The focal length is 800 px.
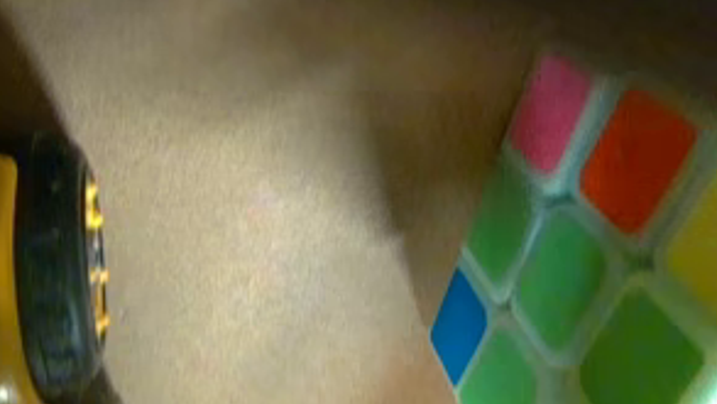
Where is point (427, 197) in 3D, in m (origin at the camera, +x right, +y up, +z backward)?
(0.011, 0.001, -0.129)

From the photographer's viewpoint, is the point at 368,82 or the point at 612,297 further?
the point at 368,82

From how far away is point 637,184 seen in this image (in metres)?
0.095

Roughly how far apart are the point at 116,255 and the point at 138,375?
2.5cm

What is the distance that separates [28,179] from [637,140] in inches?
2.81

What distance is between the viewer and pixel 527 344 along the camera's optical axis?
10.9 centimetres

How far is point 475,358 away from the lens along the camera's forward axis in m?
0.120

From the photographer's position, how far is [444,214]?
131 millimetres

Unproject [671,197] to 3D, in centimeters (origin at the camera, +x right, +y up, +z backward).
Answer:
(3.5, 0.0, -9.0)

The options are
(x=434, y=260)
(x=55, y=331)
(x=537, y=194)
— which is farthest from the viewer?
(x=434, y=260)

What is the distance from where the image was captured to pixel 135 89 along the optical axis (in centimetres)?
10.8

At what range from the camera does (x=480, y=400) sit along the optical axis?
117mm

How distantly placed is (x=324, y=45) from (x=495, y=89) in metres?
0.028

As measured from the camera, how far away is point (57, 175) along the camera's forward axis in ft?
0.301

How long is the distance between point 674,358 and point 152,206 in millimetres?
74

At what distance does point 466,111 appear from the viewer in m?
0.122

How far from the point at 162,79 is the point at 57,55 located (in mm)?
14

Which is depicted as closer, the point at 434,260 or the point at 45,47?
the point at 45,47

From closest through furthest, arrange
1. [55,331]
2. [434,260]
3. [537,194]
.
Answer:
[55,331] → [537,194] → [434,260]

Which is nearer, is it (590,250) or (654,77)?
(590,250)

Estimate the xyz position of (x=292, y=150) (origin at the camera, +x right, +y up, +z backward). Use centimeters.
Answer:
(-1.0, 0.8, -11.9)

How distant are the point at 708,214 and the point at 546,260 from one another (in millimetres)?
27

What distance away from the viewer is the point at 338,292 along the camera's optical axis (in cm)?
13.5
